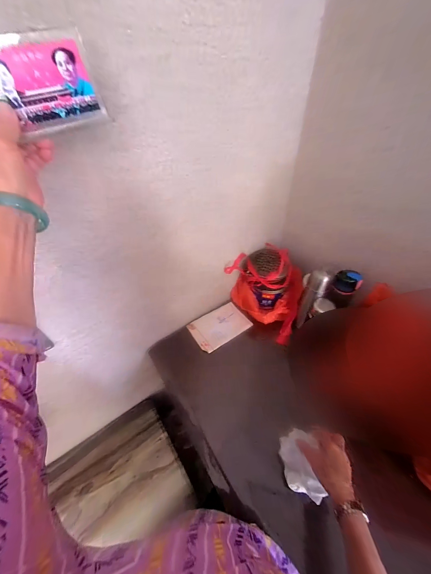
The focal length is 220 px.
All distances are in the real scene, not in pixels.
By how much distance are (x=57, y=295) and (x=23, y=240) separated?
24.6 cm

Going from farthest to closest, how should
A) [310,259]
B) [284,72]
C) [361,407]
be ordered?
[310,259]
[361,407]
[284,72]

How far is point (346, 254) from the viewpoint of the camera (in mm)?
608

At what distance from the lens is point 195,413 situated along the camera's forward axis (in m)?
0.652

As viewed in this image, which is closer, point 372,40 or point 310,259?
point 372,40

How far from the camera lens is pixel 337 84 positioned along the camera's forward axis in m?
0.511

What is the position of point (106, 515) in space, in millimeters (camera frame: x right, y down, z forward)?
(-322, 678, 655)

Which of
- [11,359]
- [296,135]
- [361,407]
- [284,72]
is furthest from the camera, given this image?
[296,135]

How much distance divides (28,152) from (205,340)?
1.954 ft

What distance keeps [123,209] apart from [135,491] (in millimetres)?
842

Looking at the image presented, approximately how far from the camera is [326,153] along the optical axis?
0.567 metres

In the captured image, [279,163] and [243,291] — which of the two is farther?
[243,291]

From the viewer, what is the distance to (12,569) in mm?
127

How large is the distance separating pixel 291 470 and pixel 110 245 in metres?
0.613

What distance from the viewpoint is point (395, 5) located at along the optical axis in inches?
15.94

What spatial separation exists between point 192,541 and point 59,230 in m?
0.471

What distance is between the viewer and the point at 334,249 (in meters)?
0.634

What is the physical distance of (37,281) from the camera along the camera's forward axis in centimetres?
41.7

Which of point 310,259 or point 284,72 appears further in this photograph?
point 310,259

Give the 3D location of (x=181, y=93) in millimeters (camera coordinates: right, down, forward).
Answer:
(-59, -340, 390)

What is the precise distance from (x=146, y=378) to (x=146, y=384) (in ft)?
0.074

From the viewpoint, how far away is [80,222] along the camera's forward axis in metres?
0.407

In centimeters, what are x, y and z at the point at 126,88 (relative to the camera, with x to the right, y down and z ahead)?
(-13.7, -30.6, 34.1)
